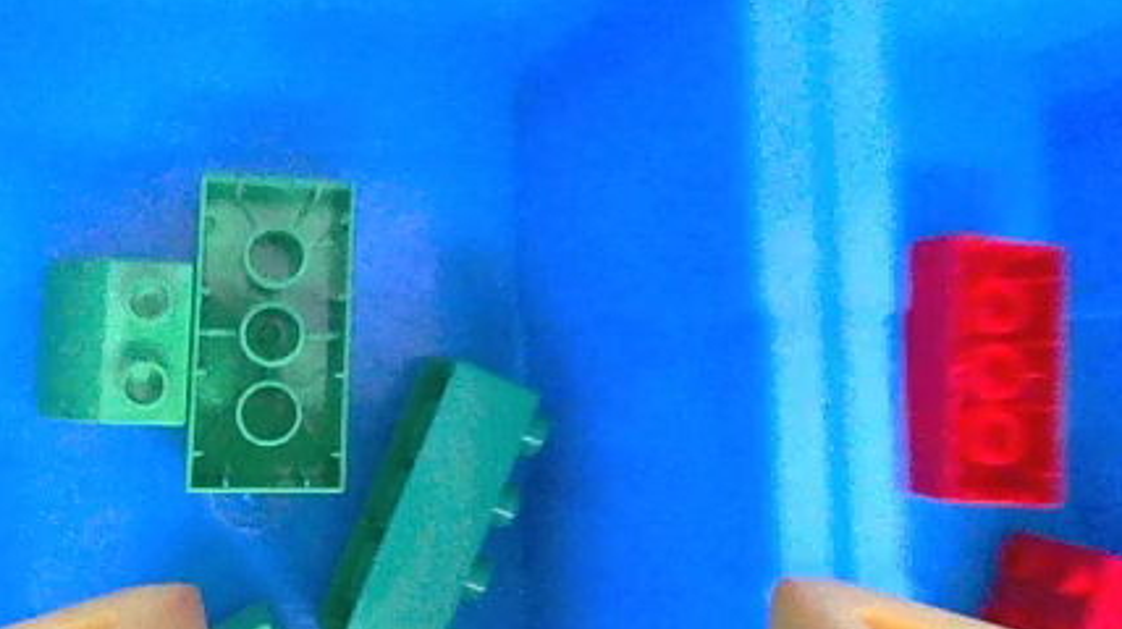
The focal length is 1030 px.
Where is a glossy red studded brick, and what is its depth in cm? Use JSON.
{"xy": [984, 323], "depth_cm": 25.1}
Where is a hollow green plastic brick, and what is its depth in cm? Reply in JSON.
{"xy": [470, 423], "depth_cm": 20.7}
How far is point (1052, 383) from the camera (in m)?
0.249
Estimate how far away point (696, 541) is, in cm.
16.1
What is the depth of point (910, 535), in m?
0.262
